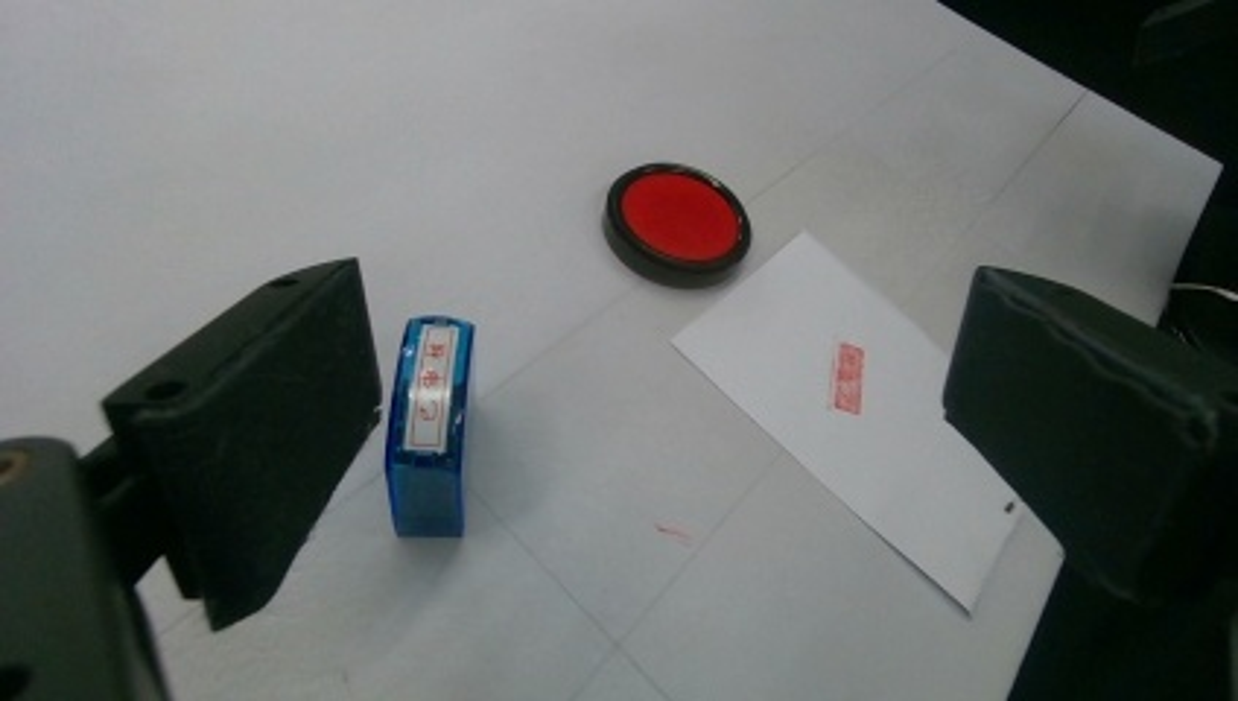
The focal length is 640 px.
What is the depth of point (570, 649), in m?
0.191
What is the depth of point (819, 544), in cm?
22.9
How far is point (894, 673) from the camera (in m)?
0.209
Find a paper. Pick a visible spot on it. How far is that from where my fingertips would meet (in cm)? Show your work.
Where the fingertips would meet: at (646, 323), depth: about 10.8 cm
Paper: at (807, 346), depth: about 28.1 cm
Ahead = object depth - fingertip depth = 28.1 - 10.8 = 17.3 cm
Right of the fingertips: about 7.9 cm
Down from the fingertips: about 0.3 cm
Straight-line distance = sqrt(ahead^2 + right^2 + down^2) = sqrt(17.3^2 + 7.9^2 + 0.3^2) = 19.0 cm
